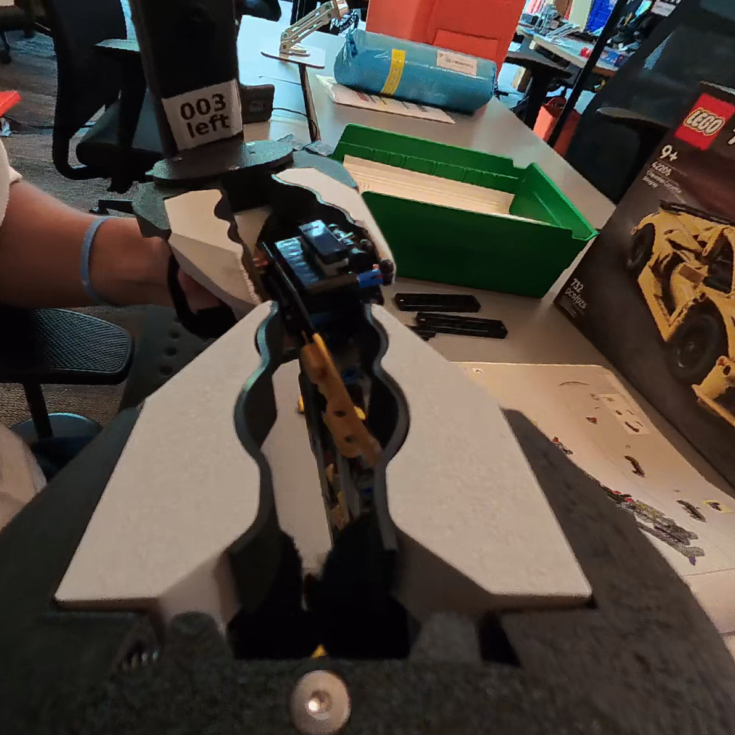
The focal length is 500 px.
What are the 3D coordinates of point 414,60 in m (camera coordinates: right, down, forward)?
(0.102, -0.709, 1.146)

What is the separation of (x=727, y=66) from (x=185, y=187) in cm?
160.0

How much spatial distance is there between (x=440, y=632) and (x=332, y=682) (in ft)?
0.048

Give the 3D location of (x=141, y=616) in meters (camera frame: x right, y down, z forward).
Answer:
(-0.028, 0.031, 0.060)

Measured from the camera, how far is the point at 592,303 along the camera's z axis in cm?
60.4

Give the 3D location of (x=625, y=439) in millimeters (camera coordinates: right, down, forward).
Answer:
(242, 67, 494)

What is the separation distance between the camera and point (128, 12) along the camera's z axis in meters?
2.398

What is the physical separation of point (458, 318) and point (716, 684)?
1.696 feet

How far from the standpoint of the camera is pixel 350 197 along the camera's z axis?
20.7 cm

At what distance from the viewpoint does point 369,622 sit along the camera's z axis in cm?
15.3

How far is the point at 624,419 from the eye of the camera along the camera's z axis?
1.694 feet

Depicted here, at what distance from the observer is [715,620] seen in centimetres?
34.5

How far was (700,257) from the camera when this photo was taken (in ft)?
1.632

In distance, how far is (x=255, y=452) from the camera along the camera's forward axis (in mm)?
90

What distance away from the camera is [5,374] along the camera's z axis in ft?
1.255
